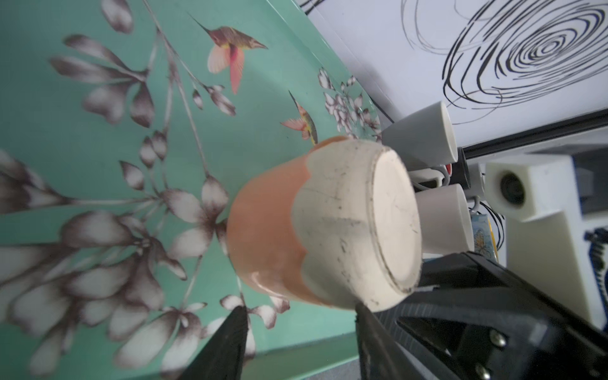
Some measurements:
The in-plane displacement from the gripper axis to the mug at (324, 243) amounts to 0.9 cm to the right and 2.9 cm up.
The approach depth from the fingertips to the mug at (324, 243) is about 0.9 cm.
